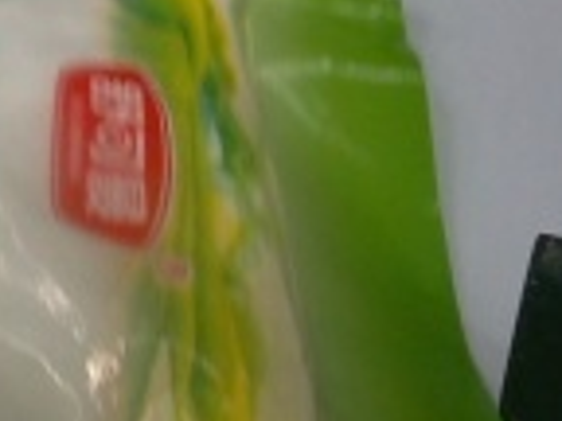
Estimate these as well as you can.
Operator: Looking at this photo, is the point at [376, 134] or the point at [224, 309] farther from where the picture was taken?
Robot: point at [376, 134]
Operator: Next, the distance between the point at [282, 395] and the bag at [29, 298]. Report lengths in centimeters. Number only.
Robot: 3.7
Operator: Depth of the bag at [29, 298] from the viewer? Report lengths in centimeters. Number only.
Robot: 11.0
Operator: Estimate how far from the lens the point at [489, 290] is. Report lengths in centimeters. Number only.
Robot: 16.2
Operator: For this image, is the camera closer to the point at [282, 395] or not, when compared with the point at [524, 91]? True or false?
Robot: True
Operator: what is distance of the point at [446, 224] to the camera
Report lengths in centimeters. Number only.
Robot: 17.1
Operator: The point at [485, 118] — depth? Report lengths in centimeters. Number only.
Robot: 18.9
